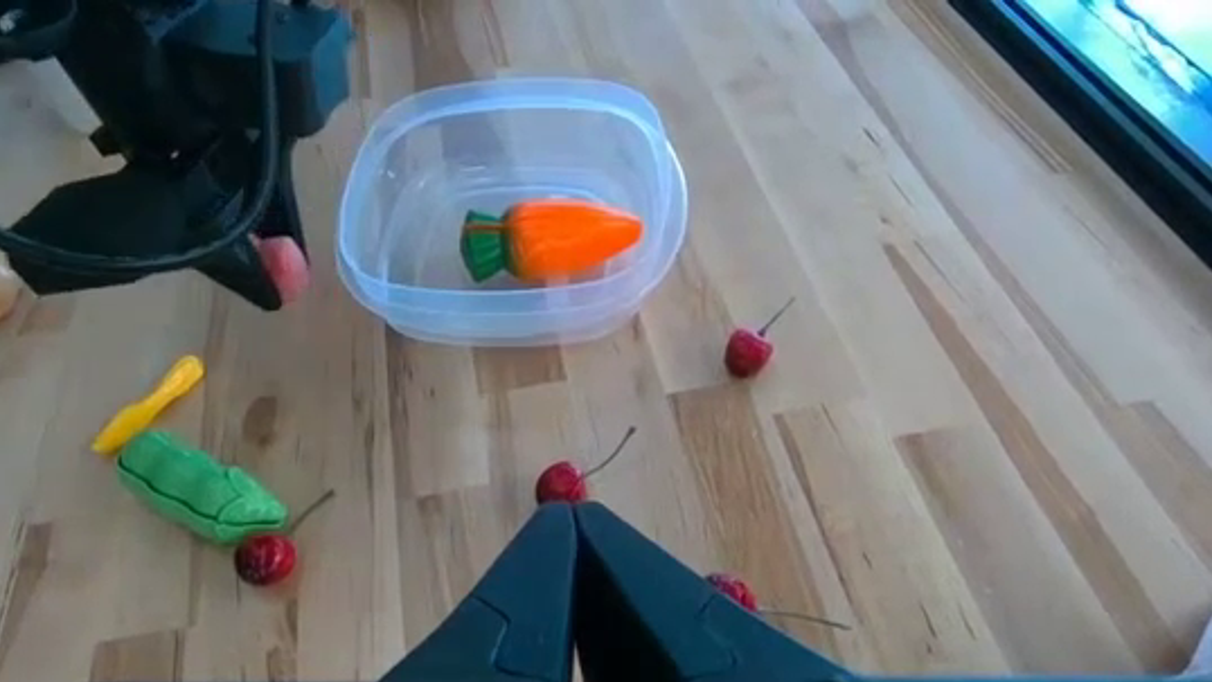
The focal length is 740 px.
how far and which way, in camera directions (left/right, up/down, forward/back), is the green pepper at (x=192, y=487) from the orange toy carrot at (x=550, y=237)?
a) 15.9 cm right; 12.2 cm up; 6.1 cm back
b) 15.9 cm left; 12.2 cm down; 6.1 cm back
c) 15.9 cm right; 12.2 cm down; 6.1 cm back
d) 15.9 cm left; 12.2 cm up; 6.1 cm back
b
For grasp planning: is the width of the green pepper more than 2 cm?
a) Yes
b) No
a
